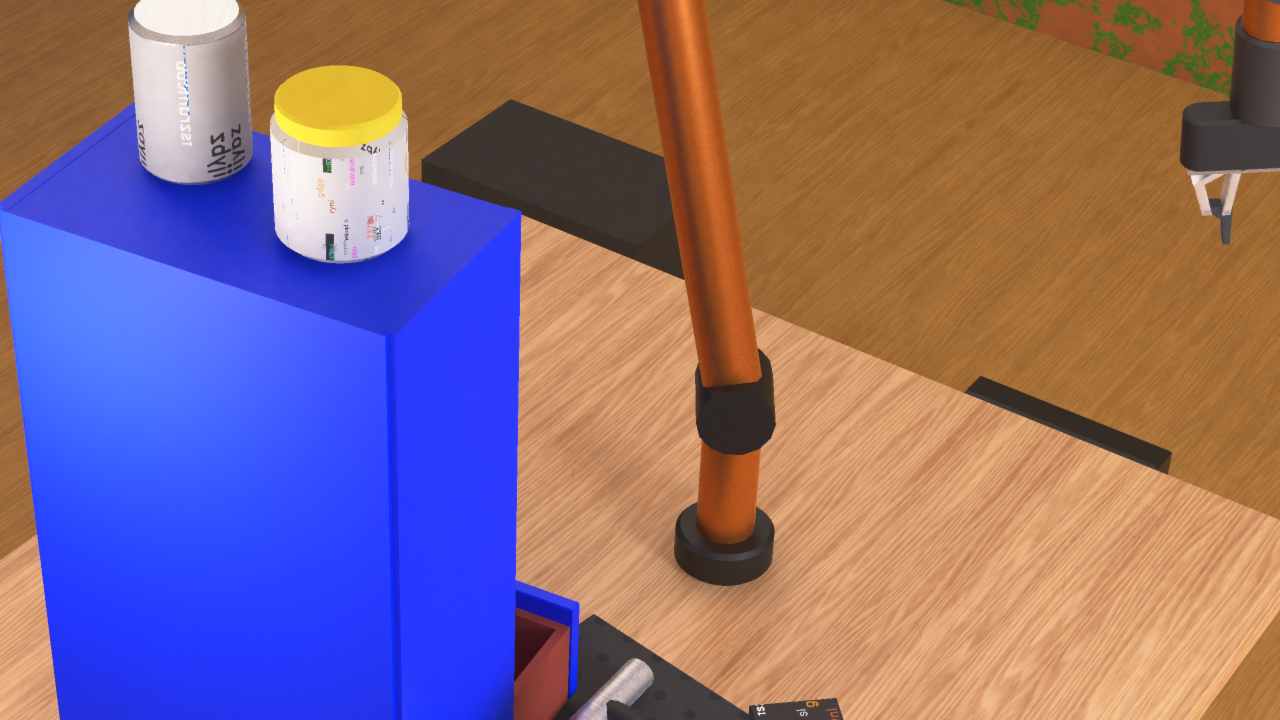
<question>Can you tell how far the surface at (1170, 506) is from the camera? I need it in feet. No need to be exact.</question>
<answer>8</answer>
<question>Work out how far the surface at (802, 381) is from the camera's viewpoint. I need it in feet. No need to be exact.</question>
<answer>8</answer>
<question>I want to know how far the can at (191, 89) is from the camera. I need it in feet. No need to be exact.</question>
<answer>5</answer>
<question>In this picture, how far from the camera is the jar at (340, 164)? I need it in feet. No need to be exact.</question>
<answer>5</answer>
